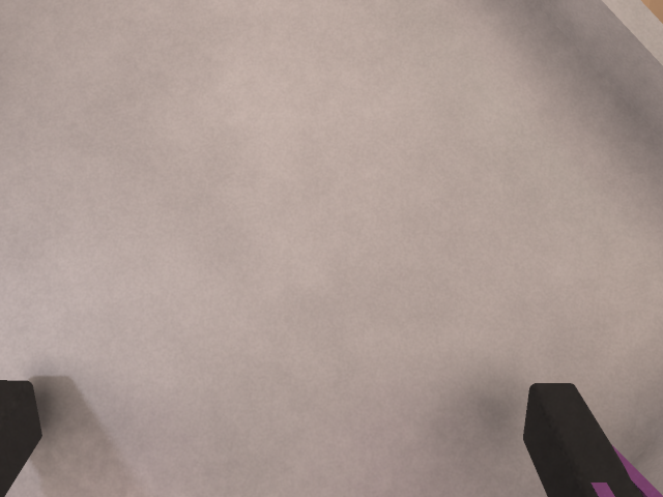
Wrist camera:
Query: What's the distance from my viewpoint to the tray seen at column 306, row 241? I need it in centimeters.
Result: 16.2 centimeters.
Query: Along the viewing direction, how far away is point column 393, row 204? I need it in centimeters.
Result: 16.5 centimeters.
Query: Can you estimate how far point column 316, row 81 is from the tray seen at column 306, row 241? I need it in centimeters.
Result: 4.1 centimeters.
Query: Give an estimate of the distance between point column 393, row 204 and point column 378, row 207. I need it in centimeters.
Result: 0.4 centimeters.
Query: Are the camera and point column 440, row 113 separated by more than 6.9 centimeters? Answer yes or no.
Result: Yes.
